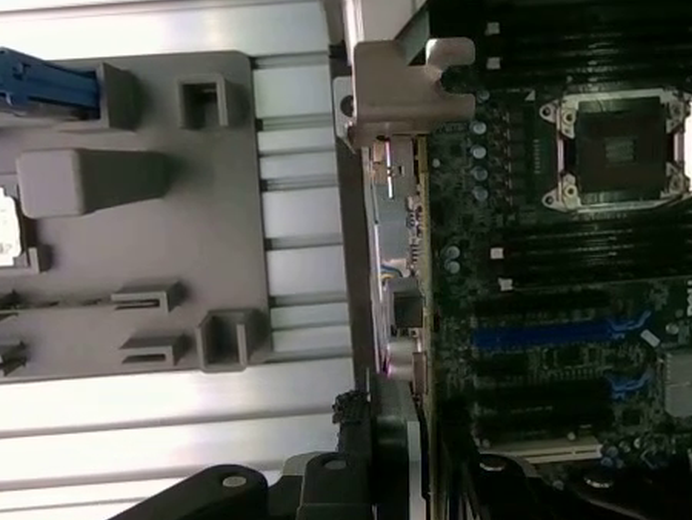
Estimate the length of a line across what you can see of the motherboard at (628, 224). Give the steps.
Real size ≈ 30.5 cm
Edges: (628, 3), (628, 463)
Apparent size = 463 - 3 = 460 px
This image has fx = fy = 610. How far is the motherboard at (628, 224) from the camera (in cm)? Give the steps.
Depth = focal length × real size / apparent size = 610 × 30.5 / 460 = 40.4 cm
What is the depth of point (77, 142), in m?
0.390
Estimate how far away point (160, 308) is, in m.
0.383
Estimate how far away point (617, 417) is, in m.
0.412
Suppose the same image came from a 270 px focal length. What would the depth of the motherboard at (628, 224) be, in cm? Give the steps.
Depth = focal length × real size / apparent size = 270 × 30.5 / 460 = 17.9 cm
